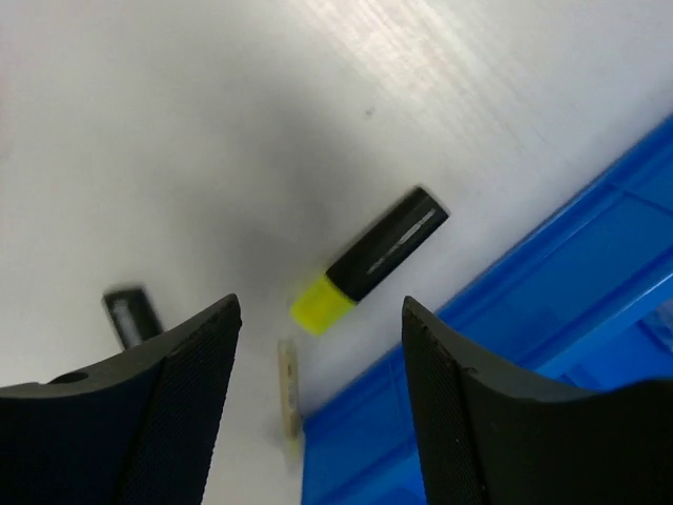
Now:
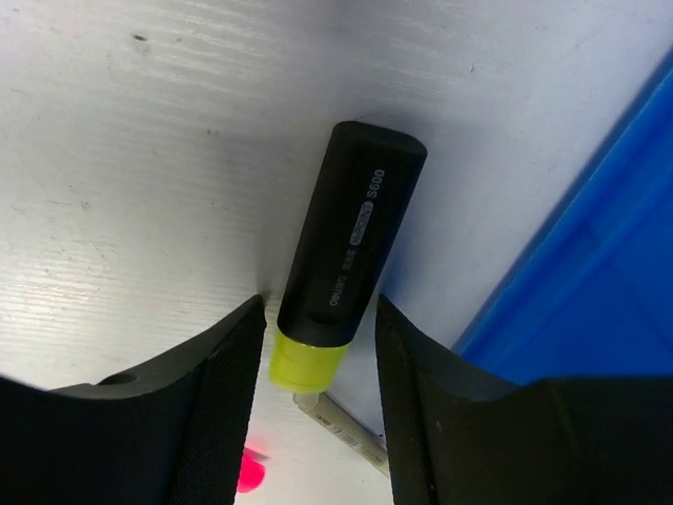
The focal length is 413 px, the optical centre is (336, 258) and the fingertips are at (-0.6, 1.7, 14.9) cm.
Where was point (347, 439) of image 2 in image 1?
[291, 399]
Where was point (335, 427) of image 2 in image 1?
[291, 383]
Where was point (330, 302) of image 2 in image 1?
[368, 271]
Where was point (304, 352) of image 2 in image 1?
[333, 296]
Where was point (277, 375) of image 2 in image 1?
[304, 308]
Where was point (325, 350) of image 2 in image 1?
[342, 302]
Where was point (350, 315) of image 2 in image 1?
[370, 284]
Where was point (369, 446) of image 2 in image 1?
[296, 413]
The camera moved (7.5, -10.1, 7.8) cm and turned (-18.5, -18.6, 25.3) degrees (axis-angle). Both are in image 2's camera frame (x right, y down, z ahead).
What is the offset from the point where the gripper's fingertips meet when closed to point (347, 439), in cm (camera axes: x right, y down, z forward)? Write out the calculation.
In image 1: (291, 399)
Lens distortion: small
With the camera's turn undone = (291, 399) rotated by (18.5, 18.6, -25.3) degrees = (457, 242)
Parallax in y = 242 − 439 = -197 px
Pixels from centre = 242 − 258 = -16 px
Depth = (focal length × move down − pixels from centre × move ahead) / parallax = (413 × (-10.1) − (-16) × 7.8) / (-197) = (-4171.3 − (-124.8)) / (-197) = -4046.5 / (-197) = 20.5 cm
Right of the camera = (x − centre x) × depth / focal length = (347 − 336) × 20.5 / 413 = 0.5 cm
Down from the camera = (y − centre y) × depth / focal length = (439 − 258) × 20.5 / 413 = 9.0 cm
From the fingertips = (right, down, depth) − fingertips = (0.5, 9.0, 20.5) − (-0.6, 1.7, 14.9) = (1.1, 7.3, 5.6) cm
Between the fingers? no
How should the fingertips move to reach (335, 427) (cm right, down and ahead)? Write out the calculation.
In image 1: (291, 383)
Lens distortion: small
With the camera's turn undone = (291, 383) rotated by (18.5, 18.6, -25.3) degrees = (451, 228)
Parallax in y = 228 − 427 = -199 px
Pixels from centre = 228 − 258 = -30 px
Depth = (focal length × move down − pixels from centre × move ahead) / parallax = (413 × (-10.1) − (-30) × 7.8) / (-199) = (-4171.3 − (-234)) / (-199) = -3937.3 / (-199) = 19.8 cm
Right of the camera = (x − centre x) × depth / focal length = (335 − 336) × 19.8 / 413 = 0.0 cm
Down from the camera = (y − centre y) × depth / focal length = (427 − 258) × 19.8 / 413 = 8.1 cm
From the fingertips = (right, down, depth) − fingertips = (0.0, 8.1, 19.8) − (-0.6, 1.7, 14.9) = (0.6, 6.4, 4.9) cm
Between the fingers? no
